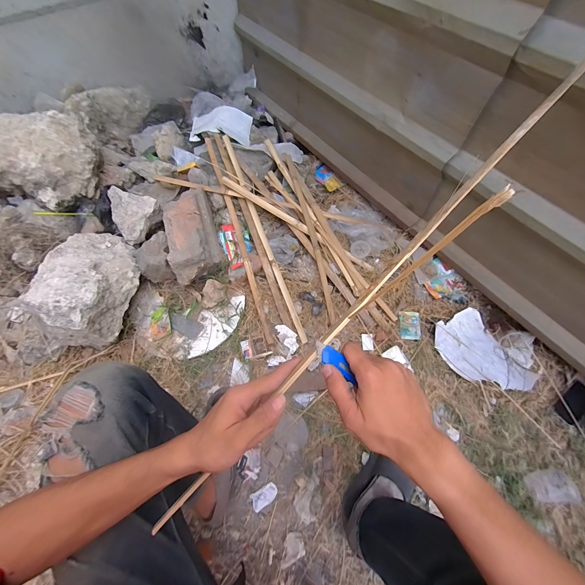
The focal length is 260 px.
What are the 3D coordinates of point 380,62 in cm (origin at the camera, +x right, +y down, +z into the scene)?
(25.0, -65.6, 75.1)

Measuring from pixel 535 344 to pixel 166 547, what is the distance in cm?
106.7

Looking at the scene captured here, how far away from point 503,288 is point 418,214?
0.36 meters

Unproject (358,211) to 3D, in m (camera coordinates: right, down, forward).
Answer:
(0.264, -0.326, 1.053)

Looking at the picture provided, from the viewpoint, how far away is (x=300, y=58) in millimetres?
1006

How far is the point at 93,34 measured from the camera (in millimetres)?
982

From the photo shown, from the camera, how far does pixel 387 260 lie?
38.14 inches

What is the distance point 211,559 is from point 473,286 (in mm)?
1104

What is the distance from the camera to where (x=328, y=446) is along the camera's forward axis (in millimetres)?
732

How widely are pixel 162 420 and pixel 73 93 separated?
4.428 ft

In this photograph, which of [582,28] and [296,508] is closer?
[582,28]

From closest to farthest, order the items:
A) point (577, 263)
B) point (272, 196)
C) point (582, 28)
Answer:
point (582, 28) < point (577, 263) < point (272, 196)

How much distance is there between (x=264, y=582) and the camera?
0.61 metres

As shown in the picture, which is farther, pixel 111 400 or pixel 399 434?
pixel 111 400

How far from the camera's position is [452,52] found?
0.61 m

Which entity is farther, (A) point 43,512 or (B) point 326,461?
(B) point 326,461

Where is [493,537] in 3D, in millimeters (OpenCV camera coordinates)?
(163, 199, 213)

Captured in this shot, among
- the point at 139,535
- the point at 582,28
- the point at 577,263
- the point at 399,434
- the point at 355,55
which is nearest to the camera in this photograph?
the point at 399,434

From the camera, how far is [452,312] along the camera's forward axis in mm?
882

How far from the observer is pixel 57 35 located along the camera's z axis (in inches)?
36.94

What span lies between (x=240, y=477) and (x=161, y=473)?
1.735 feet

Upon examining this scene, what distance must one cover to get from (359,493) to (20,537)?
25.55 inches

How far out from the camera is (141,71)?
110.9cm
